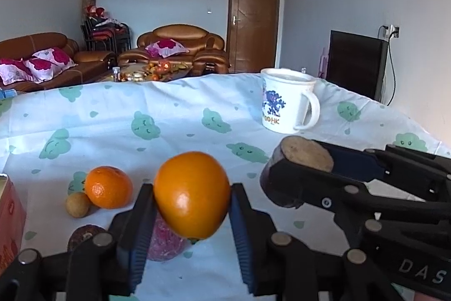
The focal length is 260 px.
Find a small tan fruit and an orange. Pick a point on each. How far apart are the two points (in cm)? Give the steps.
Small tan fruit: pixel (77, 203), depth ≈ 21.5 cm
Orange: pixel (191, 184), depth ≈ 10.1 cm
Gap in the image plane ≈ 11.8 cm
Depth gap = 21.5 - 10.1 = 11.4 cm
Total distance = √(gap in the image plane² + depth gap²) = √(11.8² + 11.4²) = 16.4 cm
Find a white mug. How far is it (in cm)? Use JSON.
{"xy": [288, 95], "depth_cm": 38.5}
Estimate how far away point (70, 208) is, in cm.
21.2
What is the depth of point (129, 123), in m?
0.410
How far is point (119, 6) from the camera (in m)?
4.028
